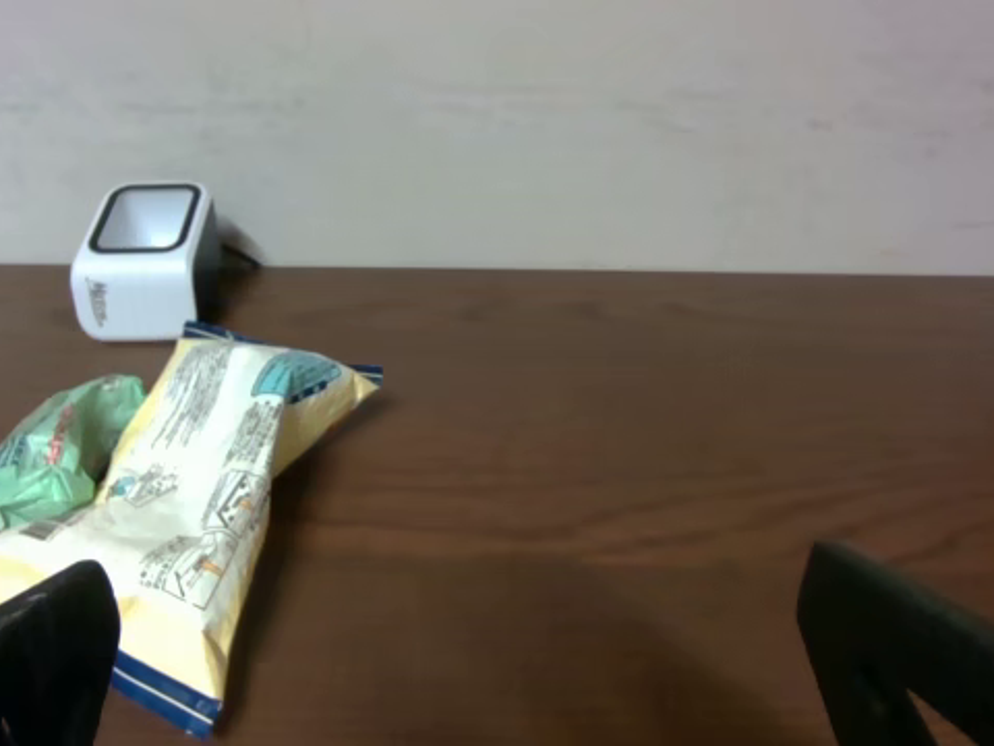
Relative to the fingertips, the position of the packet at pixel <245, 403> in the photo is higher.
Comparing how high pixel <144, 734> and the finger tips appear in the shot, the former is lower.
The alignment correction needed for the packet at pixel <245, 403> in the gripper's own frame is 10 centimetres to the left and 8 centimetres down.
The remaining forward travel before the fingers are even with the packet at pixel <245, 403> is 22 centimetres.
